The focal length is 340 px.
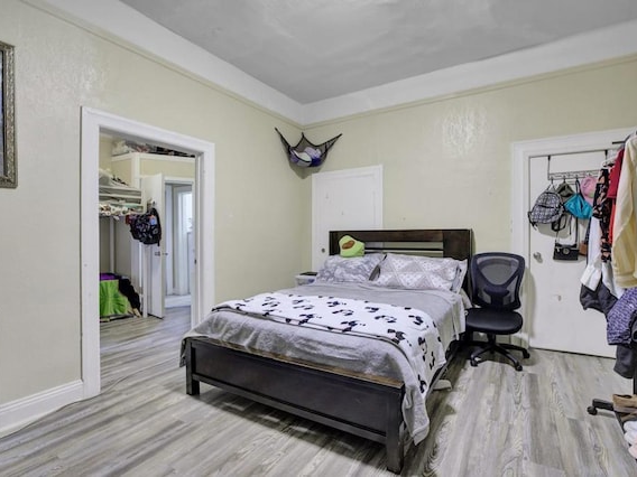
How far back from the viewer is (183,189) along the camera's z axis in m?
6.67

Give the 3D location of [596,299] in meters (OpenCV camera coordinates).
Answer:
(1.72, 0.38, 2.03)

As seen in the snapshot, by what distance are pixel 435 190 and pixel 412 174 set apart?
35cm

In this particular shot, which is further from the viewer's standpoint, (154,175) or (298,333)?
(154,175)

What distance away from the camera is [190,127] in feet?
10.9

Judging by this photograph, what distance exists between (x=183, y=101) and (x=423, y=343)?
2.97 m

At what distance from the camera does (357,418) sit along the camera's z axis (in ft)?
6.03

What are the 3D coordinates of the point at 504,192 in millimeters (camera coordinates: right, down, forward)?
(1941, -486, 3470)

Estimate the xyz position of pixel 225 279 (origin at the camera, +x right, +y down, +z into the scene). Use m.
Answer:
(-0.99, 0.44, 3.73)

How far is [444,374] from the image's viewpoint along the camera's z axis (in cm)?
286

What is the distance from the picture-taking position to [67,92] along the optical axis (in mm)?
2481

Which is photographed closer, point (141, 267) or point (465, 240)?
point (465, 240)

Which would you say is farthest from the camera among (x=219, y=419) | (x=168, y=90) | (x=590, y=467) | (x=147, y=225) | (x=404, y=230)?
(x=147, y=225)

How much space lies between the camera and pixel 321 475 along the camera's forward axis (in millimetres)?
1699

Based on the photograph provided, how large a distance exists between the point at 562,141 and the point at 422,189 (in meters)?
1.42

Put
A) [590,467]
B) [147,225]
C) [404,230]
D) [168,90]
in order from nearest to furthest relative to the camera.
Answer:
[590,467] → [168,90] → [404,230] → [147,225]

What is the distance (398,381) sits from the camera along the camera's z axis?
5.63ft

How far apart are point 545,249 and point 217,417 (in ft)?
10.8

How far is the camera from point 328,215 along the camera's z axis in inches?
184

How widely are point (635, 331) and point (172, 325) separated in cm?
459

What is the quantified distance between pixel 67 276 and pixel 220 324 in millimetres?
1120

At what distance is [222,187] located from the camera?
368 centimetres

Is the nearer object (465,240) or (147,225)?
(465,240)
